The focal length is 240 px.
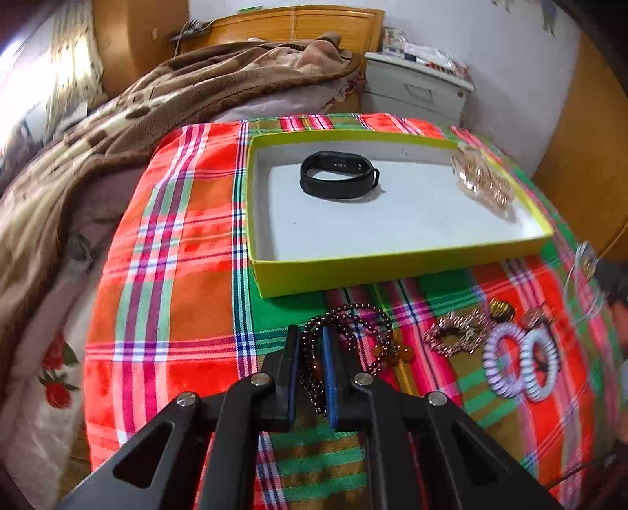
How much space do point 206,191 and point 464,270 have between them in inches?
8.74

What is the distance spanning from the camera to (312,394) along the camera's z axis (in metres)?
0.107

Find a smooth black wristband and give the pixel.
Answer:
[340, 177]

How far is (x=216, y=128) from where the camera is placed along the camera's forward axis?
26.1 centimetres

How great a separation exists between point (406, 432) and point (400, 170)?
23.2 cm

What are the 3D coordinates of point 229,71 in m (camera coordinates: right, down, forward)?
(-0.320, -0.784, 0.677)

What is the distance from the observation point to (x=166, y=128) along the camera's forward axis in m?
0.321

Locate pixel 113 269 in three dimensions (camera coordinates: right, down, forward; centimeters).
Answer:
(-15.5, 0.0, 14.3)

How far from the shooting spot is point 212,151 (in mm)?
221

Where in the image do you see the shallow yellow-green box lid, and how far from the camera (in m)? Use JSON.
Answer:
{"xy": [353, 267], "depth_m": 0.125}

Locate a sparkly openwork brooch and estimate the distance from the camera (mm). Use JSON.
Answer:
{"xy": [457, 332], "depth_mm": 127}

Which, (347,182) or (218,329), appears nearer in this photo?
(218,329)

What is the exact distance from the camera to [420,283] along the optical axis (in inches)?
5.91

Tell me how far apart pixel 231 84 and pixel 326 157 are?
41.2 cm

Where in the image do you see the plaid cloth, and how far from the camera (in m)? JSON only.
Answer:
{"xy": [188, 243], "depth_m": 0.158}

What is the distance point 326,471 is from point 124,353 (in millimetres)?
132

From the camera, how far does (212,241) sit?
0.161 m

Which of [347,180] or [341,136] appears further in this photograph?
[341,136]

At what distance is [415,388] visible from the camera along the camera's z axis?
0.112 m

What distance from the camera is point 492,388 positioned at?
10.4 cm

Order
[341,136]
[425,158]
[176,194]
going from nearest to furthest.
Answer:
[176,194] → [341,136] → [425,158]

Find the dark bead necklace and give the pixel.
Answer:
[353,326]
